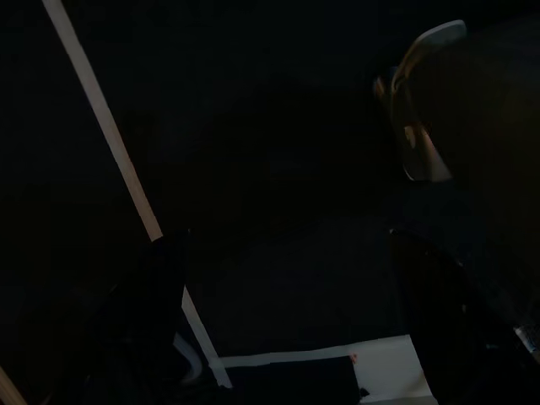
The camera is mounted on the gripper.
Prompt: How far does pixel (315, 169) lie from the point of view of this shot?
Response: 20.6 inches

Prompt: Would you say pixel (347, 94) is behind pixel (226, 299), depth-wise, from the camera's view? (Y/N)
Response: N

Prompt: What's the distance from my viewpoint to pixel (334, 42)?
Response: 18.5 inches

